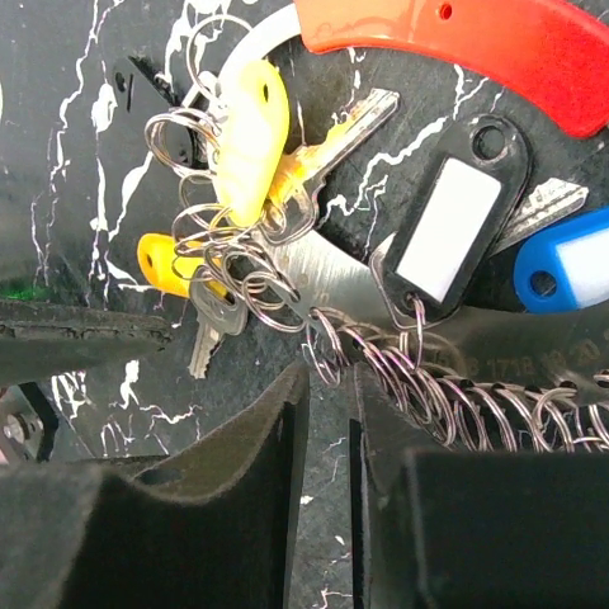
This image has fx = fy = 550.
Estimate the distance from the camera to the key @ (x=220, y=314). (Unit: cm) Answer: 18.8
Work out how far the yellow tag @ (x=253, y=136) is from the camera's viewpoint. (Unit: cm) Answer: 14.1
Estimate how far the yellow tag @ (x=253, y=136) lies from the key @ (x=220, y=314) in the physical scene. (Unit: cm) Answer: 6.8
